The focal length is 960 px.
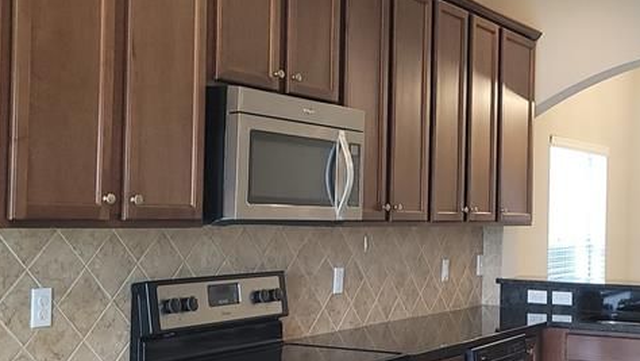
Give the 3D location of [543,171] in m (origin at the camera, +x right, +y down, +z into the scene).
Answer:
(1.53, -0.07, 6.48)

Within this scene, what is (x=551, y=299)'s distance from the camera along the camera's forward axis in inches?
199

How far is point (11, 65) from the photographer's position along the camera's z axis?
2452 mm

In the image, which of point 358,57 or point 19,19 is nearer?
point 19,19

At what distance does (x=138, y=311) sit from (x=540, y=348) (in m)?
2.20

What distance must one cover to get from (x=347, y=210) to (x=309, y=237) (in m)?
0.52

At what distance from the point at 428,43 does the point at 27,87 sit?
6.90 ft

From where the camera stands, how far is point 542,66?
16.9 feet

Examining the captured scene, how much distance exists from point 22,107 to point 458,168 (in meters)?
2.37

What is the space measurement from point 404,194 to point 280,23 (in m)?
1.04

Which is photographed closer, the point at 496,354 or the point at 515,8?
the point at 496,354

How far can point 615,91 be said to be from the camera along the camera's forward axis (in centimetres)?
764

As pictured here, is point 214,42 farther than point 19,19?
Yes

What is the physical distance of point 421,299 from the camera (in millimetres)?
4721

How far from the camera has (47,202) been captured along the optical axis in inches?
99.8

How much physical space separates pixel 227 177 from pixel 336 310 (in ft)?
4.27

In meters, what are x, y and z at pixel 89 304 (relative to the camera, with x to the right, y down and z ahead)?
(-0.69, 0.38, 3.04)

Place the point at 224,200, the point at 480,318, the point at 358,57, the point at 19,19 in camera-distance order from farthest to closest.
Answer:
the point at 480,318
the point at 358,57
the point at 224,200
the point at 19,19

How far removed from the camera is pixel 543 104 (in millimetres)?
5178

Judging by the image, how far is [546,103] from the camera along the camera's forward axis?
5173mm

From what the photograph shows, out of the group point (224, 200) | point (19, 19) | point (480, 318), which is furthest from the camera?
point (480, 318)

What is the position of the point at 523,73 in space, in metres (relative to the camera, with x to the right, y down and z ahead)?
(1.07, -0.57, 4.99)

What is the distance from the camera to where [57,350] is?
2.94m
